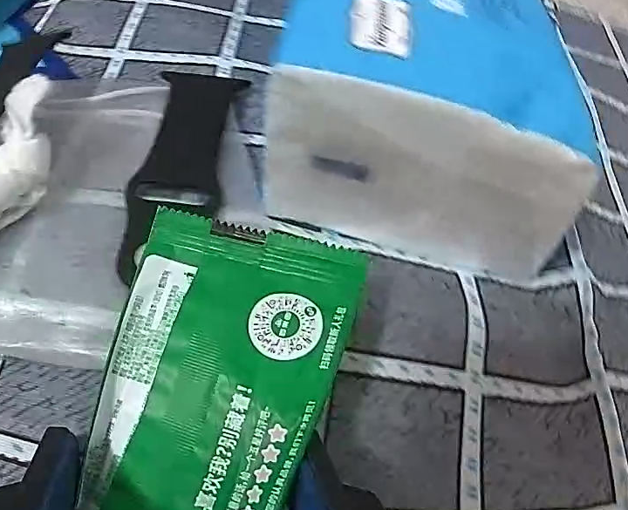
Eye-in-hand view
I need to know if the green packet at (222, 454) is closer than 4.5 cm to the camera. Return JSON.
Answer: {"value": false}
is point (135, 53) behind the blue tissue pack at (423, 79) depth-wise
Return JSON.
Answer: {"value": true}
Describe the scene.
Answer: A green packet with a round code and white Chinese text is in front, between the dark tips of a gripper. Behind it are a black watch-like strap, a clear plastic bag and a blue and white pack. Everything rests on a dark grey fabric with a white grid pattern.
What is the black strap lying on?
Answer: The black strap is lying on the clear plastic bag.
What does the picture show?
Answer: It shows a green packet near a gripper, with a black strap, a clear bag and a blue and white pack on grey checked fabric.
